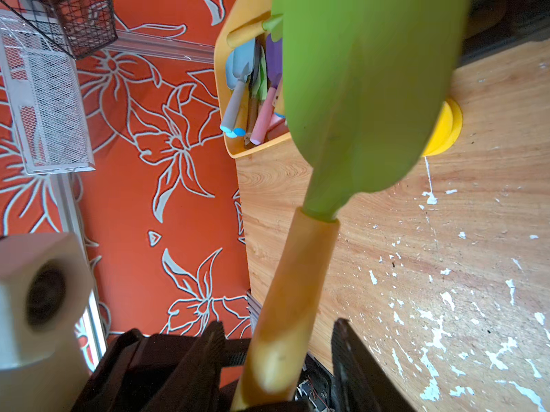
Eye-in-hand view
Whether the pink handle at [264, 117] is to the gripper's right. No.
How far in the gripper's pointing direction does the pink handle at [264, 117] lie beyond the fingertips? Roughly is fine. 15 in.
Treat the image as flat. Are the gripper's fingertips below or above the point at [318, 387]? Above.
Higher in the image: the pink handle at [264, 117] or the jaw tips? The pink handle at [264, 117].
